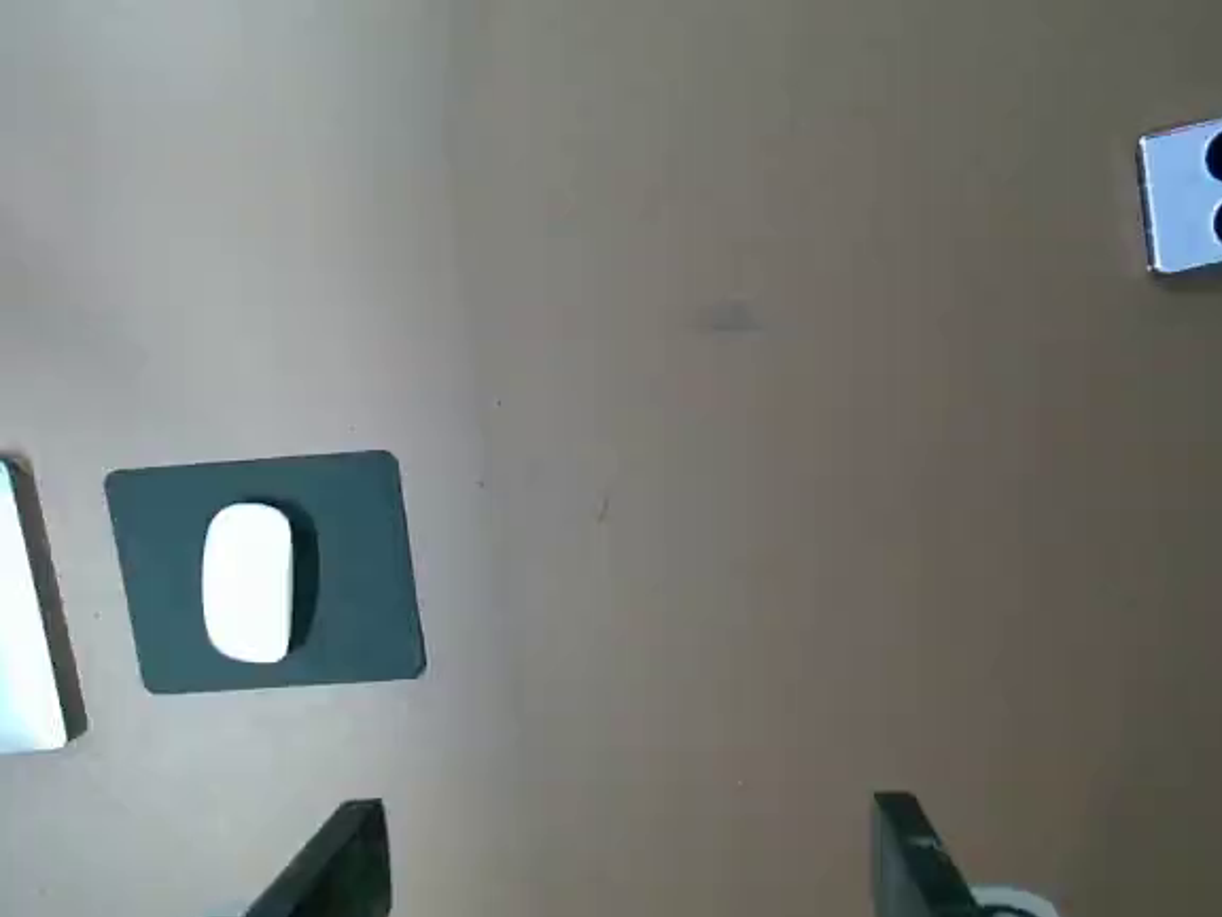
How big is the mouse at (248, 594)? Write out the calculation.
Real size ≈ 10.8 cm
Endpoints: (248, 504), (248, 661)
Size in pixels = 661 - 504 = 157 px
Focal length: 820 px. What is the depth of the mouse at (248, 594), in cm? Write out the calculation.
Distance = focal length * real size / size in pixels = 820 * 10.8 / 157 = 56.4 cm
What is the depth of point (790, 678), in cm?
58.1
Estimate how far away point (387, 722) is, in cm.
59.4
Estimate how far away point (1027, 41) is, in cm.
51.2
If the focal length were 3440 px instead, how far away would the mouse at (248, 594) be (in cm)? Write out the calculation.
Distance = focal length * real size / size in pixels = 3440 * 10.8 / 157 = 236.6 cm
